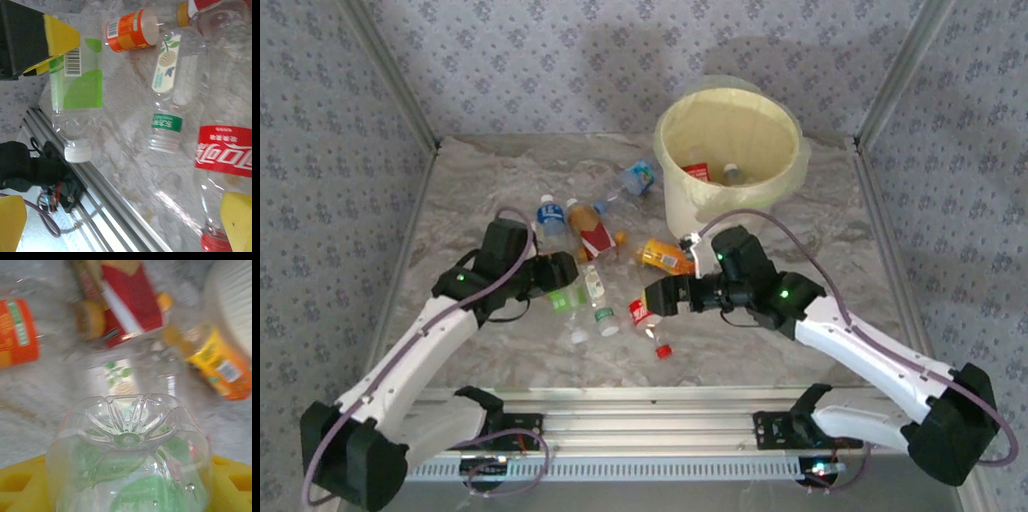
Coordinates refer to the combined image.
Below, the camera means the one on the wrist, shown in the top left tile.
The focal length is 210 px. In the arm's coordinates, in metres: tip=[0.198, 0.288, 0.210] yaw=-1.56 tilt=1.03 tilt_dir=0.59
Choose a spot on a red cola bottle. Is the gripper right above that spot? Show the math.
Red cola bottle: pixel (228, 152)
Spot straight below the gripper: (238, 200)
Gap right in the picture ≈ 0.014 m, ignoring height (the point only appears left of the landing spot because of the viewpoint)
Gap up in the picture ≈ 0.042 m
Picture right, in the arm's axes = (cos(yaw), sin(yaw)) = (cos(-1.56), sin(-1.56)) = (0.011, -1.000)
Picture up, in the arm's axes = (-sin(yaw), cos(yaw)) = (1.000, 0.011)
Move = gap right × picture right + gap up × picture up = 0.014 × (0.011, -1.000) + 0.042 × (1.000, 0.011) = (0.042, -0.014) m
New position = tip + move = (0.198, 0.288) + (0.042, -0.014) = (0.240, 0.274) m
Distance to move = √(0.042² + (-0.014)²) = 0.044 m
Lined up (within 0.02 m)? 0.044 ≥ 0.02, so no
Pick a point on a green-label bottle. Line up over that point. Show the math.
Green-label bottle: pixel (78, 78)
Spot straight below the gripper: (238, 200)
Gap right in the picture ≈ -0.087 m
Gap up in the picture ≈ 0.121 m
Picture right, in the arm's axes = (cos(yaw), sin(yaw)) = (cos(-1.56), sin(-1.56)) = (0.011, -1.000)
Picture up, in the arm's axes = (-sin(yaw), cos(yaw)) = (1.000, 0.011)
Move = gap right × picture right + gap up × picture up = -0.087 × (0.011, -1.000) + 0.121 × (1.000, 0.011) = (0.120, 0.088) m
New position = tip + move = (0.198, 0.288) + (0.120, 0.088) = (0.318, 0.376) m
Distance to move = √(0.120² + 0.088²) = 0.149 m
Lined up before moving (within 0.02 m)? 0.149 ≥ 0.02, so no
